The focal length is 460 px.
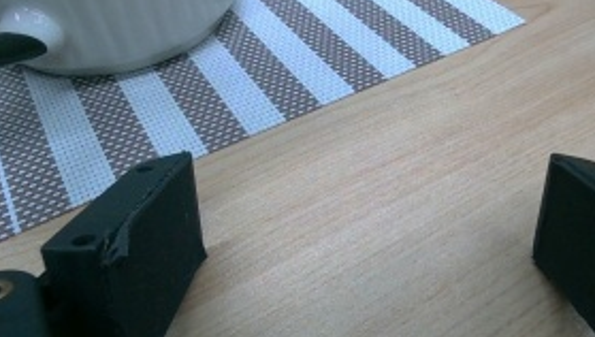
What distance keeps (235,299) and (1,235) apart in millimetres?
62

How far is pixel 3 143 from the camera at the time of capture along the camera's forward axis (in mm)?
141

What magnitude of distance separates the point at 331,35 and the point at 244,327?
0.365 ft

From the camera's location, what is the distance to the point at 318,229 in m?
0.12

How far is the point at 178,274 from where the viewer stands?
0.302 feet

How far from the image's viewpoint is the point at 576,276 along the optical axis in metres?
0.08

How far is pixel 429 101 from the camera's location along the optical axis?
0.14 metres

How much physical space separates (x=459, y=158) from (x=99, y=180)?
99 mm

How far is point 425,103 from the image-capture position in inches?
5.70

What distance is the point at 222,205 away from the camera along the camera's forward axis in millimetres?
122

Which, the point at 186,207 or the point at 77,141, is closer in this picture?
the point at 186,207

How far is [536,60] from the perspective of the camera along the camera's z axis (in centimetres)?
15.7

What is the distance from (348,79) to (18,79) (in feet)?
0.35

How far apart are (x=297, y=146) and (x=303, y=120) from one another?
1.1 centimetres

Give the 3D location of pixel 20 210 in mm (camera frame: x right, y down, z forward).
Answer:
(-70, 11, 125)

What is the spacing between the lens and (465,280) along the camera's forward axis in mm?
103

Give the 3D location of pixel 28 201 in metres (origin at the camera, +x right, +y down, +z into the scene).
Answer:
(-0.069, 0.009, 0.127)

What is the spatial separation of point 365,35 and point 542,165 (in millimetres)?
78

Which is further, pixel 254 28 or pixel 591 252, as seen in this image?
pixel 254 28

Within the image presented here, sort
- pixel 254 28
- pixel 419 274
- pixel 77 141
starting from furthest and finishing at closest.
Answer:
pixel 254 28, pixel 77 141, pixel 419 274

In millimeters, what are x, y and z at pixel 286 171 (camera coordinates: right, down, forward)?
(-3, 1, 129)

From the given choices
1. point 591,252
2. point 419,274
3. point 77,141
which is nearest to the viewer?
point 591,252

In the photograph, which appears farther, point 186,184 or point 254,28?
point 254,28
